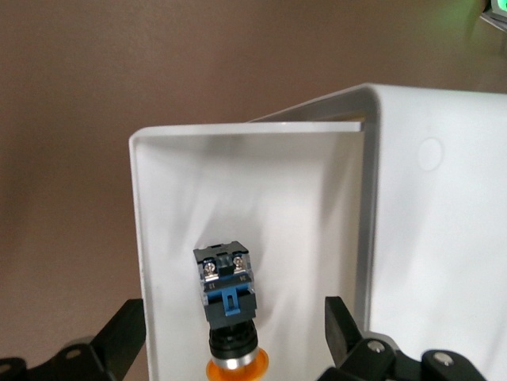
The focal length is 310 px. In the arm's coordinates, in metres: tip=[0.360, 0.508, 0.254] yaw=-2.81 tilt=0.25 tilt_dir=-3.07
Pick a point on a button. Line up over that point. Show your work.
Button: at (230, 305)
Spot straight below the gripper: (233, 298)
Gap right in the image ≈ -0.001 m
Gap up in the image ≈ -0.005 m
Image right, in the arm's axes = (cos(yaw), sin(yaw)) = (cos(-2.81), sin(-2.81)) = (-0.946, -0.326)
Image up, in the arm's axes = (-sin(yaw), cos(yaw)) = (0.326, -0.946)
Move = gap right × image right + gap up × image up = -0.001 × (-0.946, -0.326) + (-0.005) × (0.326, -0.946) = (-0.001, 0.005) m
New position = tip + move = (0.360, 0.508) + (-0.001, 0.005) = (0.359, 0.513) m
Distance to move = √((-0.001)² + 0.005²) = 0.005 m
Lined up before moving (within 0.02 m)? 0.005 < 0.02, so yes
